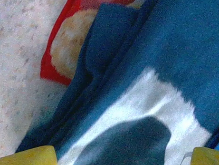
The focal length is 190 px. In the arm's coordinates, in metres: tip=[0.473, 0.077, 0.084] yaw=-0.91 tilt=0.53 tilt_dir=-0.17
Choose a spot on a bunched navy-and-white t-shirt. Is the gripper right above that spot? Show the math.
Bunched navy-and-white t-shirt: pixel (125, 159)
Going straight down, the gripper lands at: (111, 142)
Offset right in the image ≈ 0.009 m
Offset up in the image ≈ -0.012 m
Image right, in the arm's axes = (cos(yaw), sin(yaw)) = (cos(-0.91), sin(-0.91)) = (0.614, -0.790)
Image up, in the arm's axes = (-sin(yaw), cos(yaw)) = (0.790, 0.614)
Move = offset right × image right + offset up × image up = 0.009 × (0.614, -0.790) + (-0.012) × (0.790, 0.614) = (-0.004, -0.014) m
Goal = tip + move = (0.473, 0.077) + (-0.004, -0.014) = (0.469, 0.063) m
Length of the move = √((-0.004)² + (-0.014)²) = 0.015 m
Lined up (within 0.02 m)? 0.015 < 0.02, so yes
